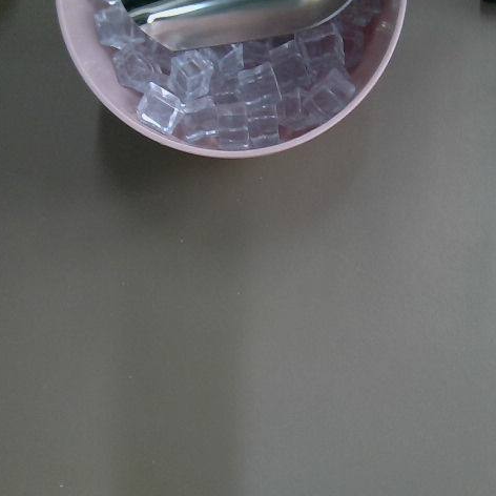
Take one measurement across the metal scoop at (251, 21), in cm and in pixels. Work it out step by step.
Actual span ≈ 11.2 cm
Edges: (135, 21), (325, 21)
Span in pixels = 325 - 135 = 190 px
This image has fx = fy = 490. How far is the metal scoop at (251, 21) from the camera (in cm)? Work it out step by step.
Depth = focal length · actual span / span in pixels = 490 · 11.2 / 190 = 28.9 cm
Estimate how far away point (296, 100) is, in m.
0.30
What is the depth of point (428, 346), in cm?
35.8
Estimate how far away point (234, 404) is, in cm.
35.8
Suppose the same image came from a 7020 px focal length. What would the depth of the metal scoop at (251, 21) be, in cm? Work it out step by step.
Depth = focal length · actual span / span in pixels = 7020 · 11.2 / 190 = 413.8 cm
